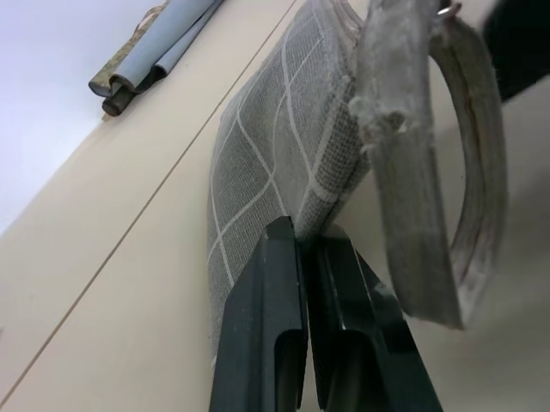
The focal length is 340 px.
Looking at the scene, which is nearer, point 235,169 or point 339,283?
point 339,283

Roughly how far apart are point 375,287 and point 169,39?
20.11 inches

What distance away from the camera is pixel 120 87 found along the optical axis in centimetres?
48.7

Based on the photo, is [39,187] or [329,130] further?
[39,187]

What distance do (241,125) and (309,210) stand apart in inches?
3.53

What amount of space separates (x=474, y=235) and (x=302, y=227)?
38 mm

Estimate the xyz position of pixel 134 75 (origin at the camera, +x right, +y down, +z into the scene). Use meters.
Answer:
(-0.190, -0.180, 0.458)

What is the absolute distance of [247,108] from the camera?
14.9 cm

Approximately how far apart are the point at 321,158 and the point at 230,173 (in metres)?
0.09

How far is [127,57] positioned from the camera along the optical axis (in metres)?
0.46

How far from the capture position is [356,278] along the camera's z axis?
2.64 inches

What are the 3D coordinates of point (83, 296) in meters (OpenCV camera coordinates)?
(-0.144, 0.068, 0.255)

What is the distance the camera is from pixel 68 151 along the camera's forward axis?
1.737 ft

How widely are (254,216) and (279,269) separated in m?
0.06

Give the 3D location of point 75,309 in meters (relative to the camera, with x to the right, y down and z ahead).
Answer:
(-0.148, 0.076, 0.250)

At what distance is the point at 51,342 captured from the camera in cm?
24.1

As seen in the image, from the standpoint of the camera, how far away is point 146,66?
1.532 ft

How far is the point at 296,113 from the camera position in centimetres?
9.7

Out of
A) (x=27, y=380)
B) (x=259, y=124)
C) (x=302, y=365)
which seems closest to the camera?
(x=302, y=365)

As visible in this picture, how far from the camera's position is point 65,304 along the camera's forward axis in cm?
25.4

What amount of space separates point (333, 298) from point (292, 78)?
0.235 ft

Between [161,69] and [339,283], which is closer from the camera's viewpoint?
[339,283]

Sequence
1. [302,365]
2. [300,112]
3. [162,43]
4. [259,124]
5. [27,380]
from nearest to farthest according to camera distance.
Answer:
[302,365], [300,112], [259,124], [27,380], [162,43]
